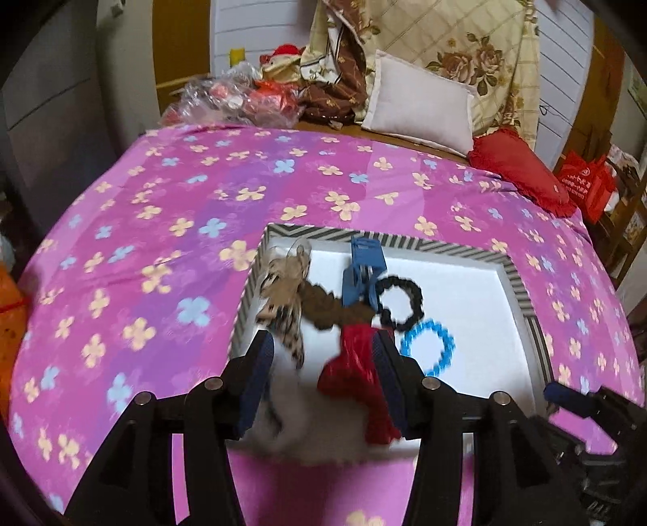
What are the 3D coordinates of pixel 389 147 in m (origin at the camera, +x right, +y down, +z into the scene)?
(0.160, -0.304, 0.537)

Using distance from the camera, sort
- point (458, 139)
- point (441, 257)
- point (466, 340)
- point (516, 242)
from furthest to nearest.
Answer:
1. point (458, 139)
2. point (516, 242)
3. point (441, 257)
4. point (466, 340)

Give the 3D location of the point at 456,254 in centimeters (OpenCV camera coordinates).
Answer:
(16.9, -2.2, 28.6)

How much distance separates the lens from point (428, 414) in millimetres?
62

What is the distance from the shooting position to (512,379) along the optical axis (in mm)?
202

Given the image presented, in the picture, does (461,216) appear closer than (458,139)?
Yes

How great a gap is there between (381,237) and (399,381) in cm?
21.6

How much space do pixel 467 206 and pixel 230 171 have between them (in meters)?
0.45

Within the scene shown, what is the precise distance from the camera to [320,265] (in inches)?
11.04

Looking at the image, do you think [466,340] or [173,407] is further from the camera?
[466,340]

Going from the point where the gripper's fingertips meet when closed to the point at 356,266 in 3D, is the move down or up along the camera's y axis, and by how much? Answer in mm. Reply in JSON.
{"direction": "up", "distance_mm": 39}

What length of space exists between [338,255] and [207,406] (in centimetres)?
24.1

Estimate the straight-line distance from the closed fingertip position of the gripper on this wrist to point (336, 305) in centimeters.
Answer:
9.8

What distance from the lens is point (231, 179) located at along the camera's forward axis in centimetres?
39.1

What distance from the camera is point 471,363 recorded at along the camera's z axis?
216 millimetres

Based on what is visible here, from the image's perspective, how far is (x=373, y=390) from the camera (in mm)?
179

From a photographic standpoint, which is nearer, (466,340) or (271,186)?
(466,340)

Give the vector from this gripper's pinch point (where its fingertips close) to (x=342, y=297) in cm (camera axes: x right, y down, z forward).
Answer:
(1.8, -1.0, 10.6)

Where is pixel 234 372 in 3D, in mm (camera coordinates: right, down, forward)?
(-33, 37, 84)

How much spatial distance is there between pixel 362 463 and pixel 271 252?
22.9 cm

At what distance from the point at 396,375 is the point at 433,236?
0.31 m

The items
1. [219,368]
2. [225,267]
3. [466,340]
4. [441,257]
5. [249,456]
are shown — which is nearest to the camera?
[249,456]

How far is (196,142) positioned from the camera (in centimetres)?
49.2

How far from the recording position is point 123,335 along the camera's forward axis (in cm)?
19.9

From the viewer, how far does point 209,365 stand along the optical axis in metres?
0.20

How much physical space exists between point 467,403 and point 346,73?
90.0cm

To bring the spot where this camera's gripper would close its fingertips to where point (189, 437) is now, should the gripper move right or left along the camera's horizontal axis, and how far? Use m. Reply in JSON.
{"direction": "left", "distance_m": 0.036}
